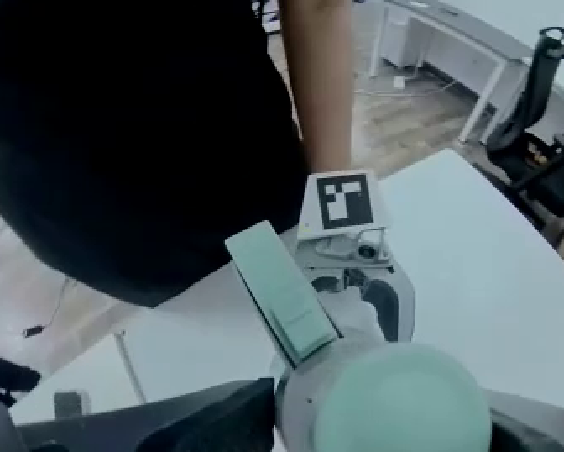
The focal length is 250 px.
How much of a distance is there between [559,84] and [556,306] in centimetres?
163.3

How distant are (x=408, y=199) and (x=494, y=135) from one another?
109.3 cm

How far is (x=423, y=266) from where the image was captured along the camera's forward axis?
38.0 centimetres

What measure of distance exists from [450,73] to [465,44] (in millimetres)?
335

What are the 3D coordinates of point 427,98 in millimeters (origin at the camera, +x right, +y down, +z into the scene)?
(1239, -1215, 1962)

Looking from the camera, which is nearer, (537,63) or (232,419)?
(232,419)

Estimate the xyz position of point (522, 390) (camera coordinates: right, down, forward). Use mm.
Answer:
(371, 260, 231)

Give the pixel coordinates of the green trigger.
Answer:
(284, 296)

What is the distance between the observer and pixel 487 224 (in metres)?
0.407

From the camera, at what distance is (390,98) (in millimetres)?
1963

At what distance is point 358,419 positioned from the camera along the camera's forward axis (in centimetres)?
4.3

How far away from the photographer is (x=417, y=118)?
5.875ft

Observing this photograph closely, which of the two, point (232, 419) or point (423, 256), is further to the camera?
point (423, 256)

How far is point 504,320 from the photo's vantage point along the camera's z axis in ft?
0.987

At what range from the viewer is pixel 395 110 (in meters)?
1.865

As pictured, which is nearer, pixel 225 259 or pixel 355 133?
pixel 225 259

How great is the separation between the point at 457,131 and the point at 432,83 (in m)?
0.818

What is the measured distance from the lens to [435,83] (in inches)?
83.26
